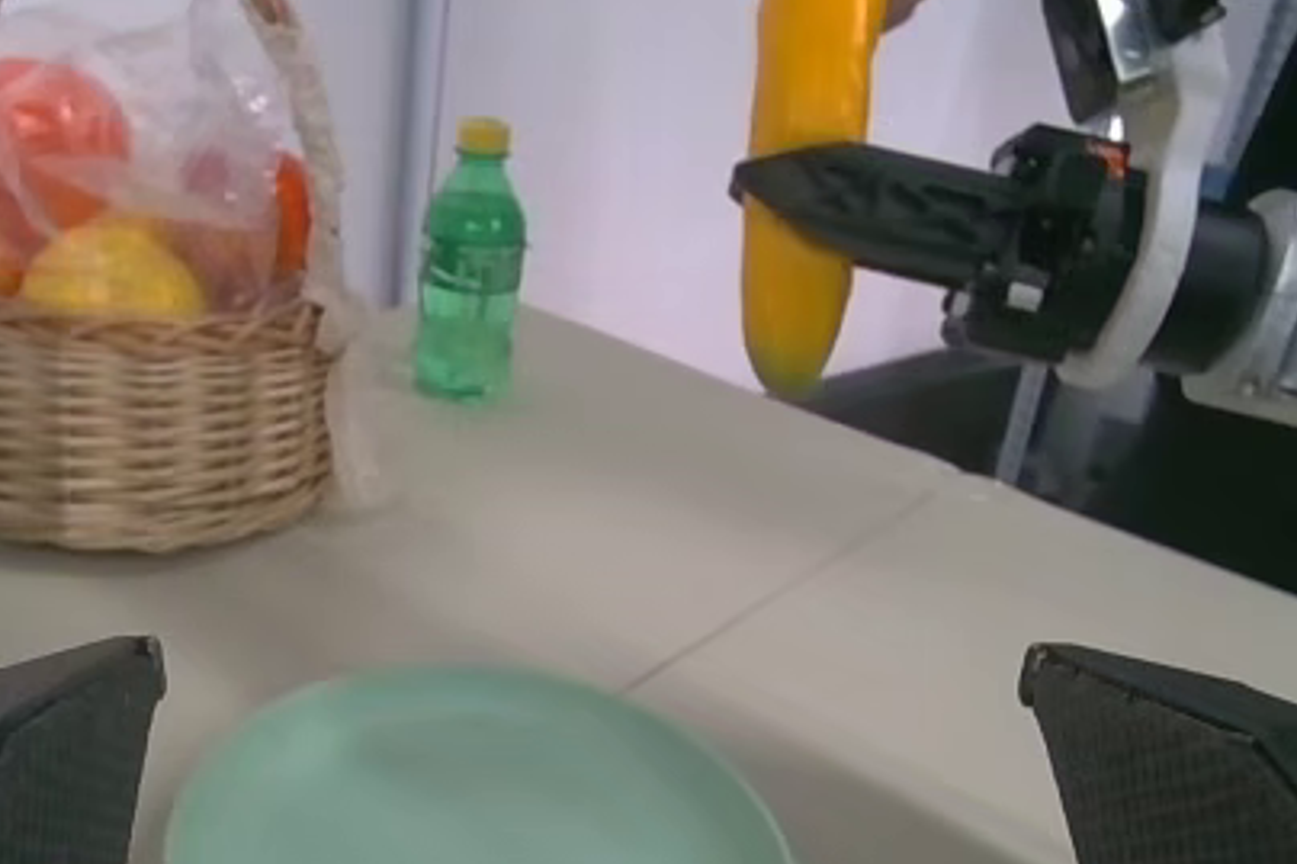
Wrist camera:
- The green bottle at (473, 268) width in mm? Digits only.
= 54
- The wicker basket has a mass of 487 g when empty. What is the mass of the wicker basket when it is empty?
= 487 g.
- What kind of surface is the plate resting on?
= A light-coloured tabletop.
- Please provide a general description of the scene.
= A wicker basket holding colourful fruit-like items and clear plastic wrapping stands on a pale table near a green plastic bottle with a yellow cap. A light green plate lies in the foreground between two dark gripper fingers. On the right, another robotic gripper holds a long yellow-orange object upright.
